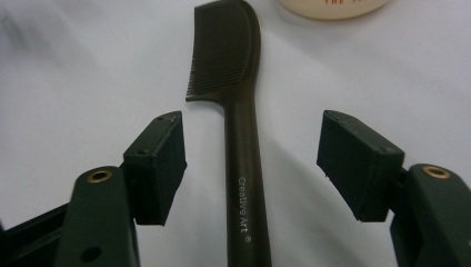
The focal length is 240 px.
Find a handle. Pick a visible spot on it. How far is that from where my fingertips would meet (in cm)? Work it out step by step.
Where the fingertips would meet: pixel (254, 147), depth: about 11.2 cm
Handle: pixel (248, 228), depth: about 10.3 cm
Ahead = object depth - fingertip depth = 10.3 - 11.2 = -0.9 cm
Right of the fingertips: about -0.3 cm
Down from the fingertips: about 3.4 cm
Distance = sqrt(ahead^2 + right^2 + down^2) = sqrt((-0.9)^2 + (-0.3)^2 + 3.4^2) = 3.5 cm
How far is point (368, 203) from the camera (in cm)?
7.6
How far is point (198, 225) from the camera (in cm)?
12.7
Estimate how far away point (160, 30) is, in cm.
20.8
